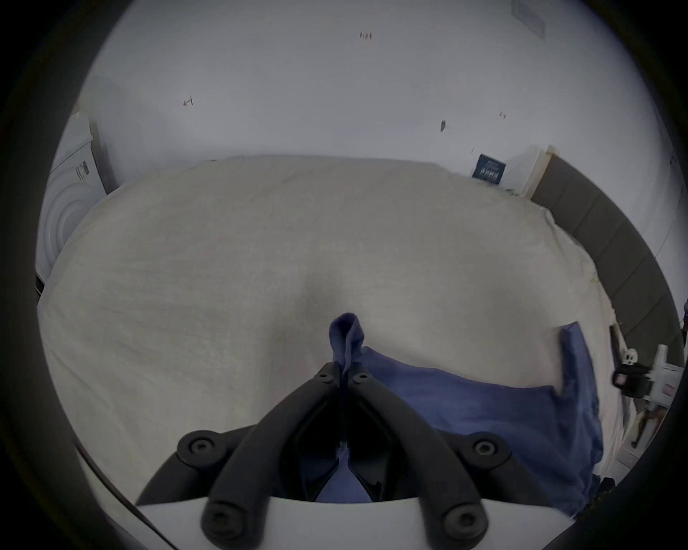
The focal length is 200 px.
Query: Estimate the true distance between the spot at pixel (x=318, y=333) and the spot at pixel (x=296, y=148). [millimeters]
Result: Approximately 715 mm.
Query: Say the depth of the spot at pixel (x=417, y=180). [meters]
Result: Approximately 0.535 m.
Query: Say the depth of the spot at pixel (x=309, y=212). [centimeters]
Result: Approximately 35.5 cm.
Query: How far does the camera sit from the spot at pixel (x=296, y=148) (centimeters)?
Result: I'd estimate 65.6 cm.
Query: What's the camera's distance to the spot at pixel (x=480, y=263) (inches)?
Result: I'd estimate 12.6 in.
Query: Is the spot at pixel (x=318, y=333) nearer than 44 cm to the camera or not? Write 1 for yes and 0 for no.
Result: 1
